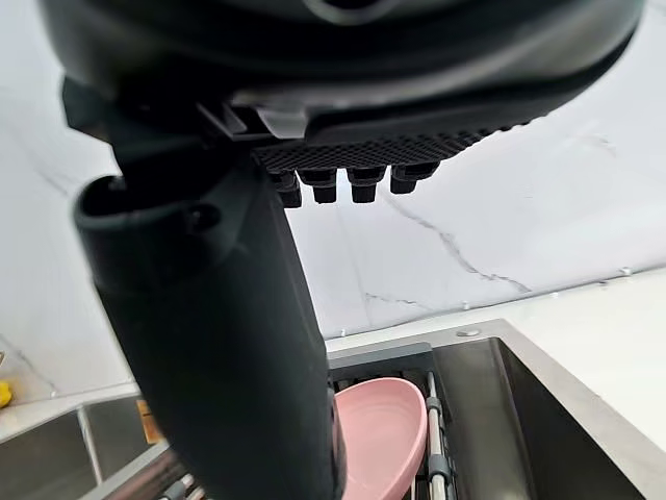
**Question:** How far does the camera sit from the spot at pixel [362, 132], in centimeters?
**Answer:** 7.0 centimeters

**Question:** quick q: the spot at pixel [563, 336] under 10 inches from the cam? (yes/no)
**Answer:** no

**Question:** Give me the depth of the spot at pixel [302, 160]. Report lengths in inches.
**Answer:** 3.3 inches

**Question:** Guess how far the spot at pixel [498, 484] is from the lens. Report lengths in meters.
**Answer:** 0.309 meters

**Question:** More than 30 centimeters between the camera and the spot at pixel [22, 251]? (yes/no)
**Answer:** yes

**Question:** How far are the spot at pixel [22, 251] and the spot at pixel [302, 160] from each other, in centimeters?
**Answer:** 95.9 centimeters

